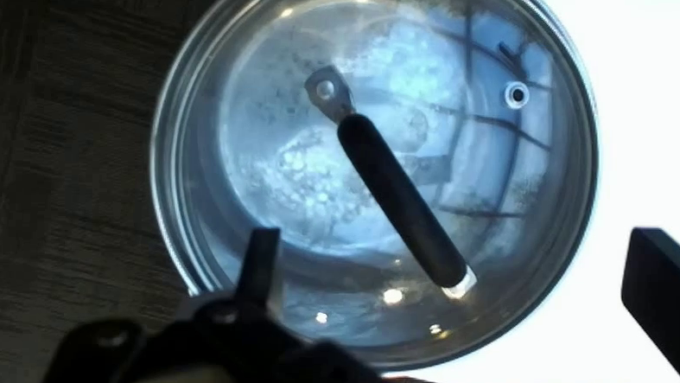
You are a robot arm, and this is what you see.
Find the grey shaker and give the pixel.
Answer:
No grey shaker in this image
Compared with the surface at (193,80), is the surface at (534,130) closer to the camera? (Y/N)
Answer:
N
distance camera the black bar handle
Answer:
0.205 m
